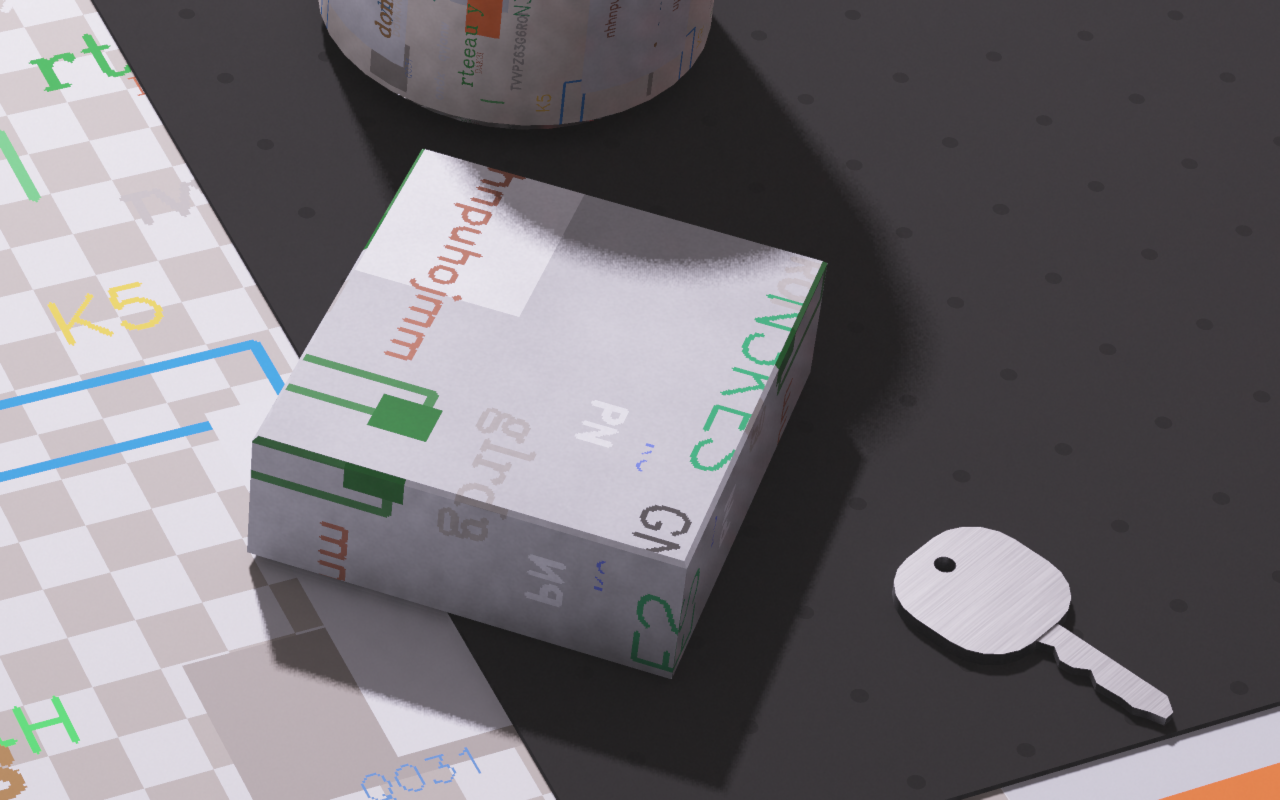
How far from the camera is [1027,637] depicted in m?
0.782

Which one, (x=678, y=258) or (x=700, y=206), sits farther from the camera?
(x=700, y=206)

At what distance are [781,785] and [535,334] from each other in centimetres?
9.3

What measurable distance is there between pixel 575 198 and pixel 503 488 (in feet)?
0.253

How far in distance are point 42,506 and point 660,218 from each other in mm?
122

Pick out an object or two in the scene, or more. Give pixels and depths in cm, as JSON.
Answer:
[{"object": "key", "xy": [1007, 612], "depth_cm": 78.6}]

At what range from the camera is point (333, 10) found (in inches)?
34.49

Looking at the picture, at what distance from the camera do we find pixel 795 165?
2.869ft

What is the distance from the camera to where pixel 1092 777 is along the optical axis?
765 millimetres

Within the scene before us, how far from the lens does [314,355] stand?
2.562 ft

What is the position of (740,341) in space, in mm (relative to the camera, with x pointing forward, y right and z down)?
(794, 18, -10)

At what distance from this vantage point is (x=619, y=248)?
31.84 inches

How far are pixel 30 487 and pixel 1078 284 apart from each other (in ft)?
0.665

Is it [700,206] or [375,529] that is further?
[700,206]

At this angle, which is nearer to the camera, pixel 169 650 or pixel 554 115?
pixel 169 650

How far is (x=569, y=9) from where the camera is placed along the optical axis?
0.849m

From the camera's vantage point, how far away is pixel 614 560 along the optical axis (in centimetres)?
75.6

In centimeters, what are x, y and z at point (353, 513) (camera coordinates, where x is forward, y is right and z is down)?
(76.9, -4.8, 1.9)
